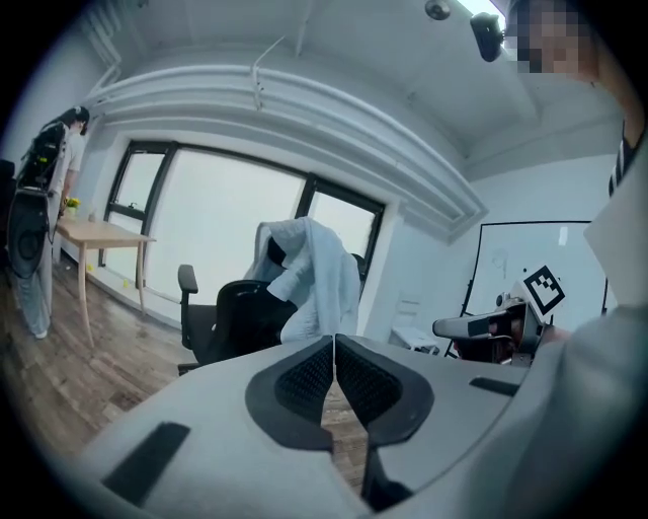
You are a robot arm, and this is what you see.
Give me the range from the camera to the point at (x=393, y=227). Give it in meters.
Close to 1.44 m.
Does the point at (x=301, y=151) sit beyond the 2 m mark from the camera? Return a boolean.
false
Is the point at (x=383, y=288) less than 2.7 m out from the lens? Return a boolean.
true
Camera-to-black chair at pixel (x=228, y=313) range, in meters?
It's roughly 0.34 m from the lens.
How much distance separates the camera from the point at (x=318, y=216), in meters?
1.55 m.
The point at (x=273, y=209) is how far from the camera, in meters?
1.43 m or so.
